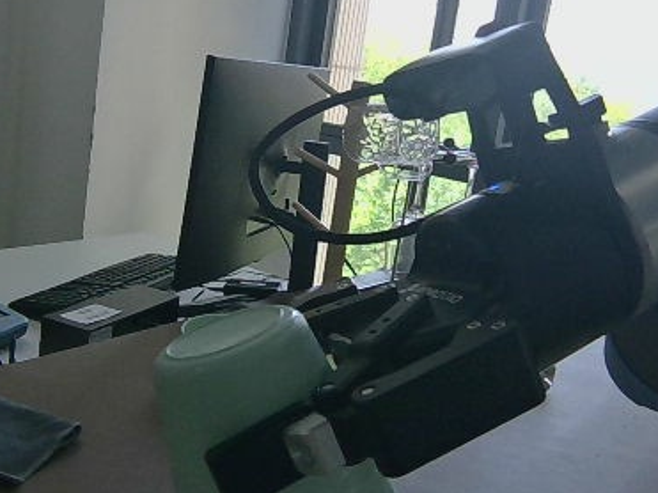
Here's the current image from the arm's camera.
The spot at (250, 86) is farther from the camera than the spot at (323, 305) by 813 mm.
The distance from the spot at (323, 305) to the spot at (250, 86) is 860 mm.
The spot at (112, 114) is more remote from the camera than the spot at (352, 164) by 1563 mm.
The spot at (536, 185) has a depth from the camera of 330 mm.
